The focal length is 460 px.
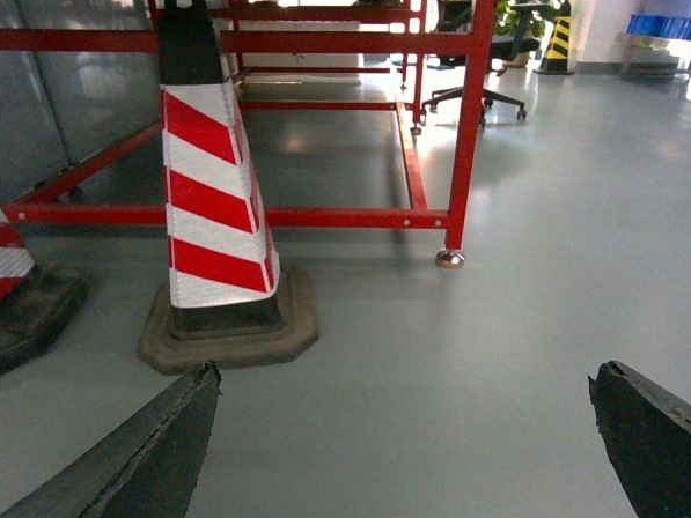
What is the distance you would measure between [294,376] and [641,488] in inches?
34.01

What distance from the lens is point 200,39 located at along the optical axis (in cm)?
77.0

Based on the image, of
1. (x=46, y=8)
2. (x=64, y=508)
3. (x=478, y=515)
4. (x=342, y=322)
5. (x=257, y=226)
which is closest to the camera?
(x=64, y=508)

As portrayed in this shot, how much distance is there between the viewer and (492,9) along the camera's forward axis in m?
0.949

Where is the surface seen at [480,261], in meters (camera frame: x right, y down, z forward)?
(0.378, 0.008, 1.291)

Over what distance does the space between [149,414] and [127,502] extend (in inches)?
0.60

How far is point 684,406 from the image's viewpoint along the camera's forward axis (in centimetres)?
7.6

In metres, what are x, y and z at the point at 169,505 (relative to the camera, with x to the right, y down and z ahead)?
(-0.032, 0.045, 0.083)

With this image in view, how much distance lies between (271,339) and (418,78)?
186.2 centimetres

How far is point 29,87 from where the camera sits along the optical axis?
1.543m

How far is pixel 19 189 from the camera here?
4.925 ft

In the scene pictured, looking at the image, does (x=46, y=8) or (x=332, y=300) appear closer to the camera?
(x=332, y=300)

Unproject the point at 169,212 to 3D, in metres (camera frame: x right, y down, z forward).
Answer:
(-0.324, -0.086, 0.865)

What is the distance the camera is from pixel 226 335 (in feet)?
3.178

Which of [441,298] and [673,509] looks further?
[441,298]

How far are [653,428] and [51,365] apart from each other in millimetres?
1102

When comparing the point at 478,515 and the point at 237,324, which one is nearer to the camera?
the point at 478,515

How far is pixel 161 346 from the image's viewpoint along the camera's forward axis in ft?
3.112

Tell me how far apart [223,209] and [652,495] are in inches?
33.75

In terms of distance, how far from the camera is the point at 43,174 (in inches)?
63.23

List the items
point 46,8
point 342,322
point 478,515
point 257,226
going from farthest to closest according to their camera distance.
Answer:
point 46,8, point 342,322, point 257,226, point 478,515

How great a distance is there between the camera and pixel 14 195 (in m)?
1.480

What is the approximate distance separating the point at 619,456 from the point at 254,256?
868 millimetres
